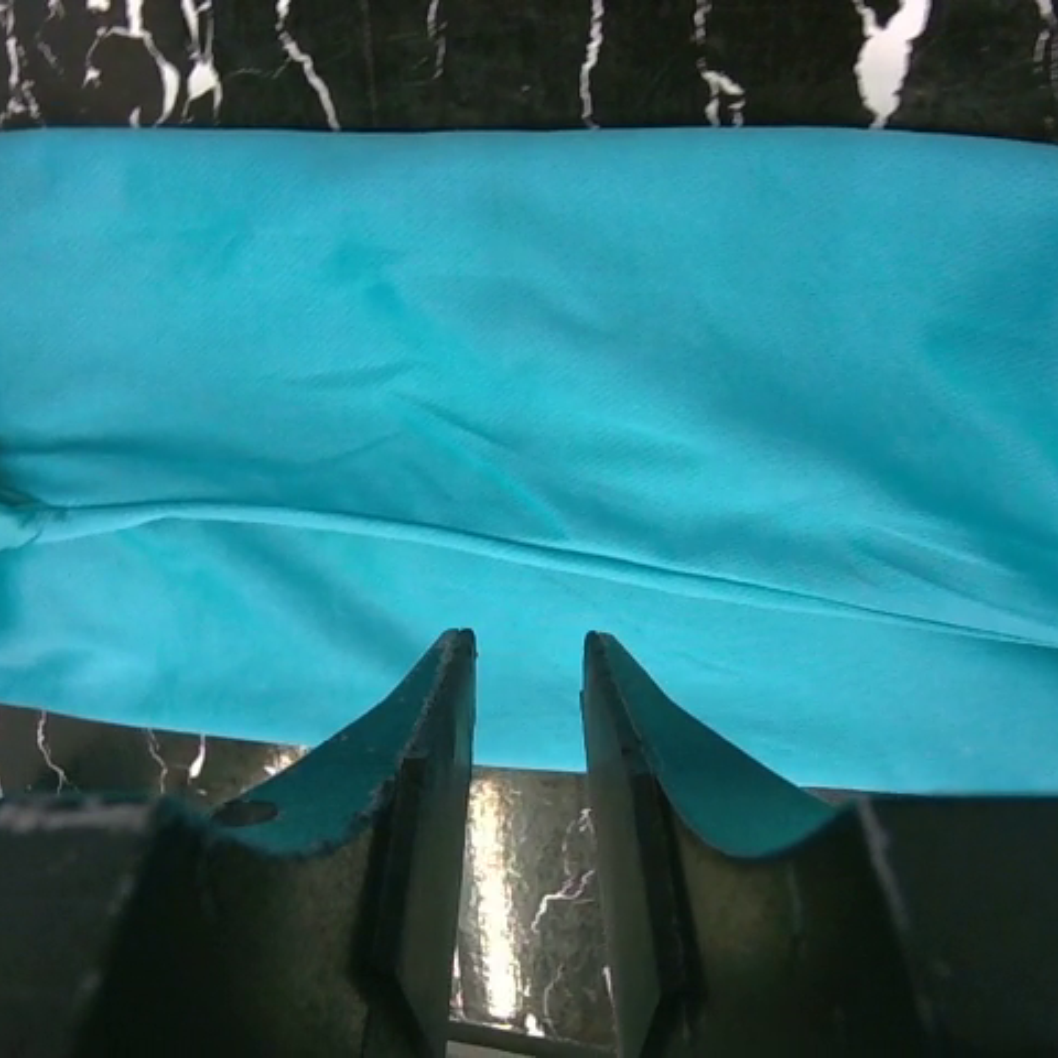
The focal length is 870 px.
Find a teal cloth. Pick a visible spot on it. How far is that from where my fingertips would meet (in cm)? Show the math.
Where the fingertips would meet: pixel (525, 651), depth ≈ 14.9 cm
Teal cloth: pixel (847, 419), depth ≈ 20.8 cm
Forward = object depth - fingertip depth = 20.8 - 14.9 = 5.9 cm
Right of the fingertips ≈ 7.7 cm
Down from the fingertips ≈ -4.8 cm
Straight-line distance = √(forward² + right² + down²) = √(5.9² + 7.7² + (-4.8)²) = 10.8 cm
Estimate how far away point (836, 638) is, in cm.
24.6
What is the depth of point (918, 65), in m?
0.194
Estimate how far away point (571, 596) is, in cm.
26.2
